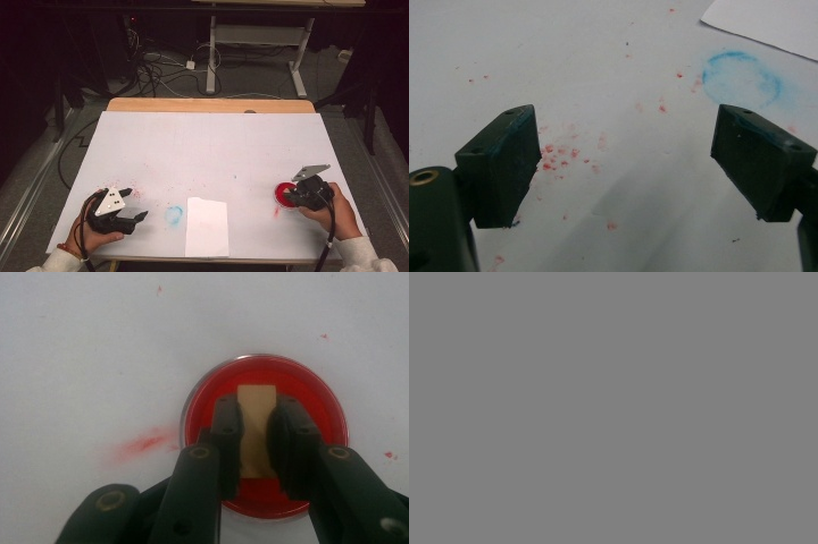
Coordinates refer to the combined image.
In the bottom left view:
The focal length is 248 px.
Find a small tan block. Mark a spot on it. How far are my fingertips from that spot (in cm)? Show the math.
Where the fingertips would meet: at (254, 422), depth ≈ 11.2 cm
Small tan block: at (256, 400), depth ≈ 9.6 cm
Ahead = object depth - fingertip depth = 9.6 - 11.2 = -1.6 cm
Right of the fingertips ≈ -0.1 cm
Down from the fingertips ≈ -0.9 cm
Total distance = √(ahead² + right² + down²) = √((-1.6)² + (-0.1)² + (-0.9)²) = 1.8 cm
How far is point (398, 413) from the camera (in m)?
0.138
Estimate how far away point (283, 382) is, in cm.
12.4
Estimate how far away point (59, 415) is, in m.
0.122
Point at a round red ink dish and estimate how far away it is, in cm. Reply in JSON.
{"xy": [318, 393], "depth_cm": 12.2}
